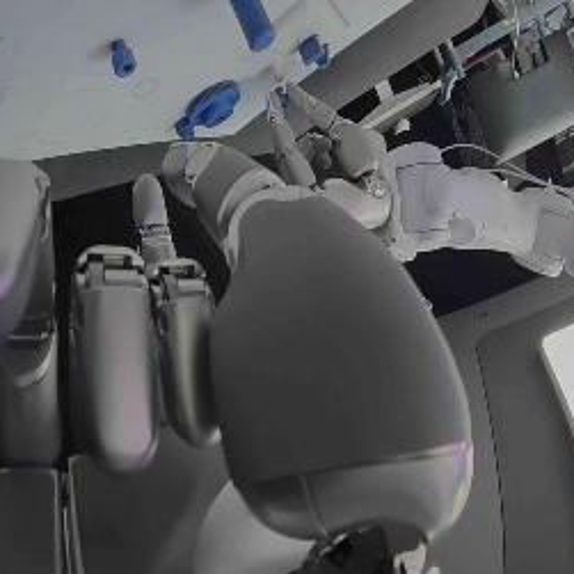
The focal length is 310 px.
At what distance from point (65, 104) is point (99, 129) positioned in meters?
0.06

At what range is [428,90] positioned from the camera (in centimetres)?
142.1

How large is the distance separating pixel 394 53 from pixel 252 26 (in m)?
0.47

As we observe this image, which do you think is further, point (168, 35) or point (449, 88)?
point (449, 88)

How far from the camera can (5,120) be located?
0.13m

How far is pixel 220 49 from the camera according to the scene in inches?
8.38

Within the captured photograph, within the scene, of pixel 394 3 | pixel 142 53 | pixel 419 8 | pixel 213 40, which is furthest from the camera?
pixel 419 8

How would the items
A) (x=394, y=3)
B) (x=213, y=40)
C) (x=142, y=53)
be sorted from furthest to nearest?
1. (x=394, y=3)
2. (x=213, y=40)
3. (x=142, y=53)

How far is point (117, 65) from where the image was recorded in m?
0.12

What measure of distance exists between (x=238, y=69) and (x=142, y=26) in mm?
152

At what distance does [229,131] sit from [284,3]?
0.24m

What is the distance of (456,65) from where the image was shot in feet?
3.60

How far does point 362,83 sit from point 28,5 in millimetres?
619

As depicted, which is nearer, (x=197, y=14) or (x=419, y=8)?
(x=197, y=14)

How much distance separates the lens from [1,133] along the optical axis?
13.3cm

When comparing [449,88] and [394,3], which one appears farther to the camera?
[449,88]

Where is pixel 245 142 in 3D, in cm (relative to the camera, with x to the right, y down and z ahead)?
(-7.1, -21.0, 52.8)

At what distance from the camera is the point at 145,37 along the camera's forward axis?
13.6 cm

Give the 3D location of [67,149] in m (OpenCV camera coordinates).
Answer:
(-0.189, -0.093, 0.208)

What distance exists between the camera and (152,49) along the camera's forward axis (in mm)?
164

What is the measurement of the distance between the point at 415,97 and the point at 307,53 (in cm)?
147.4

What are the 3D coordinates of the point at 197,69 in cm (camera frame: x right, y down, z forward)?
(-7.2, -14.7, 22.4)

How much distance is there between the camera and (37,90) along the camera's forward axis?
5.02 inches
